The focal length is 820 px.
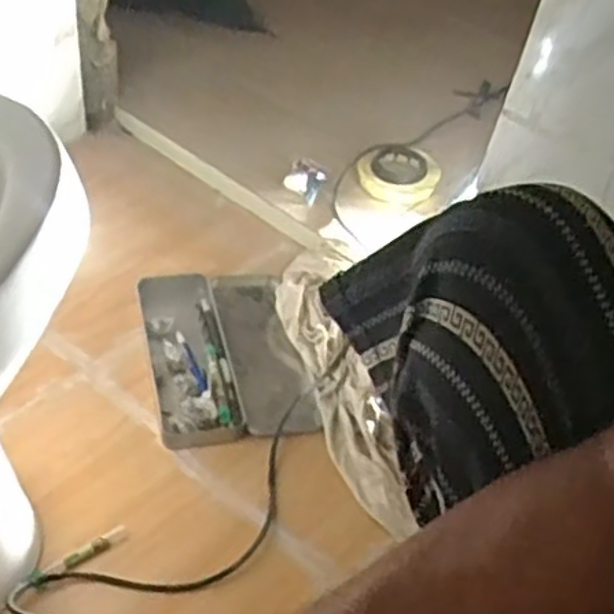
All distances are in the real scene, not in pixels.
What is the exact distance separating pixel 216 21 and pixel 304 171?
1.505 feet

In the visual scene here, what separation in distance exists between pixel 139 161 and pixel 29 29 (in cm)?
24.4

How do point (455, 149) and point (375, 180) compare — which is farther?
point (455, 149)

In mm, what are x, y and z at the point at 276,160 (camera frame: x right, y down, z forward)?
(-50, -231, 1311)

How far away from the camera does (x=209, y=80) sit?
4.668 feet

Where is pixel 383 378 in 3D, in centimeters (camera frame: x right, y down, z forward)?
(5.3, 5.0, 57.3)

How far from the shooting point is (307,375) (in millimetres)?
990

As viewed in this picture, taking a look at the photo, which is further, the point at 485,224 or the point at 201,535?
the point at 201,535

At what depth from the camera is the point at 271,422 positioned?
0.920 m

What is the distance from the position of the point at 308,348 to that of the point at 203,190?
0.381 m

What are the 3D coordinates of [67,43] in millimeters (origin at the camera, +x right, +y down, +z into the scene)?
(-359, -393, 1222)

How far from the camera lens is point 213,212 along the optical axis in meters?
1.219

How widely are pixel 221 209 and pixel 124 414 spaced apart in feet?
1.370

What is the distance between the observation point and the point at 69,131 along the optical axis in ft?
4.225

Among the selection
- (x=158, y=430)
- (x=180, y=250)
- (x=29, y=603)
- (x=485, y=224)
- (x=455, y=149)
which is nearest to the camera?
(x=485, y=224)

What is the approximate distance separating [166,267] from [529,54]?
55.0 cm

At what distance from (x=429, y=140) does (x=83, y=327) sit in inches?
28.26

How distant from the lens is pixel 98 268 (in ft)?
3.624

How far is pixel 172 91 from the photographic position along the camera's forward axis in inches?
53.81

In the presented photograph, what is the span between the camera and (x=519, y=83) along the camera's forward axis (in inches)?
28.58

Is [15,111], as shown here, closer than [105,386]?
Yes

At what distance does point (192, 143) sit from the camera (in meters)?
1.314

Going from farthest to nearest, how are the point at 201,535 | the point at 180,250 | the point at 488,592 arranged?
the point at 180,250, the point at 201,535, the point at 488,592
